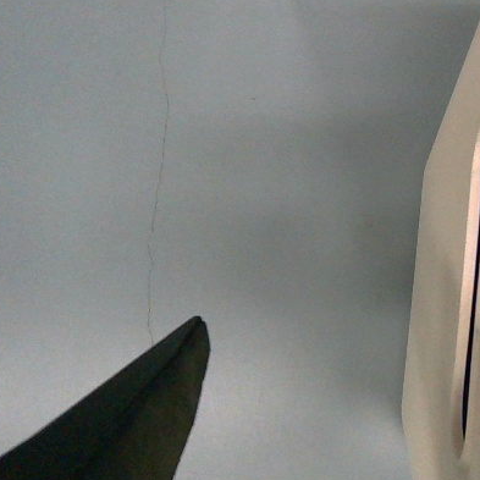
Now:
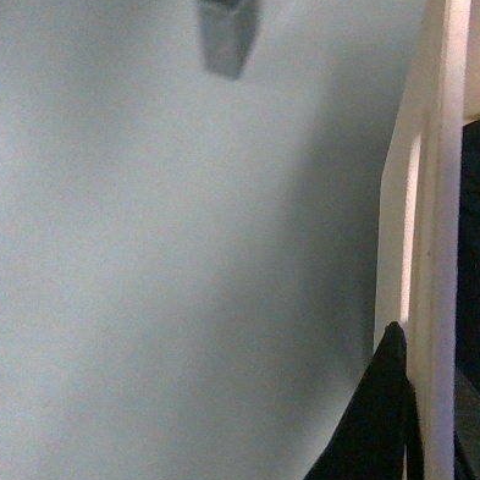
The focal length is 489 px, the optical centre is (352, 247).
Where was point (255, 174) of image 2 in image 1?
[267, 101]
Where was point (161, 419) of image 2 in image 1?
hidden
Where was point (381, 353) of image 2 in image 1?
on the gripper
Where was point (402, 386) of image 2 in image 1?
on the gripper
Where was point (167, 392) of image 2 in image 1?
hidden
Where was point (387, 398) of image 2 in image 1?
on the gripper
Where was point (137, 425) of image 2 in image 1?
hidden
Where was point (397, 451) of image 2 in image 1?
on the gripper
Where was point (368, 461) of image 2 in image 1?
on the gripper
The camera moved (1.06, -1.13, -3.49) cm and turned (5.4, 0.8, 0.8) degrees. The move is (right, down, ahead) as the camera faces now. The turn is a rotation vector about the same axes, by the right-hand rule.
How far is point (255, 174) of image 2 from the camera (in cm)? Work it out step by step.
Same point in image 1: (267, 101)
Lens distortion: small
Without the rotation = (267, 101) rotated by (-5.4, -0.8, -0.8) degrees = (260, 151)
Disparity in y = 151 - 174 = -23 px
Pixels from centre = 151 - 247 = -96 px
Depth = (focal length * move down - pixels from centre * move ahead) / disparity = (489 * (-1.13) - (-96) * (-3.49)) / (-23) = (-552.57 - 335.04) / (-23) = -887.61 / (-23) = 38.6 cm
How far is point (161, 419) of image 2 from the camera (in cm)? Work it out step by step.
Same point in image 1: hidden, so can't triangulate
Estimated depth: about 33.4 cm
